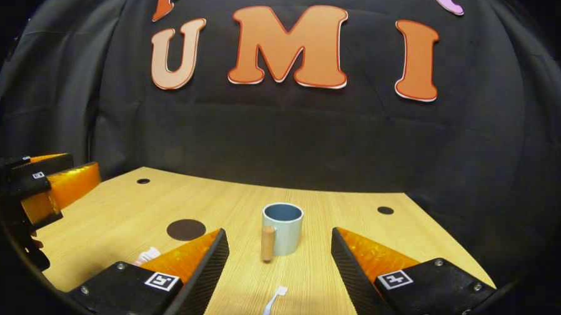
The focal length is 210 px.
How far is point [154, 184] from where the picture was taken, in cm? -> I'd estimate 56.9 centimetres.
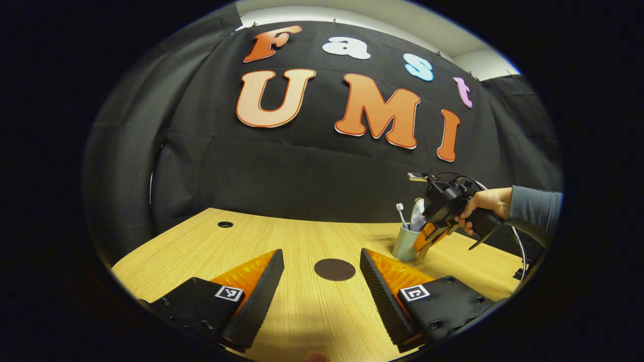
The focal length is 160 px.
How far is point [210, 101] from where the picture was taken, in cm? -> I'd estimate 47.1 centimetres.
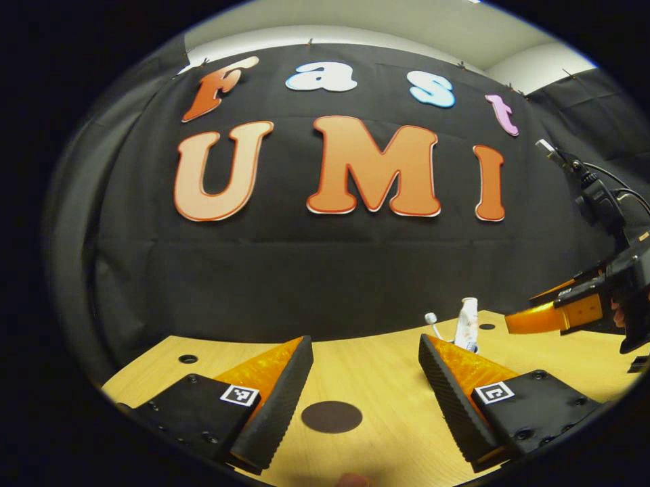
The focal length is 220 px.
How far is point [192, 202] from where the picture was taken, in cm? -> I'd estimate 51.2 centimetres.
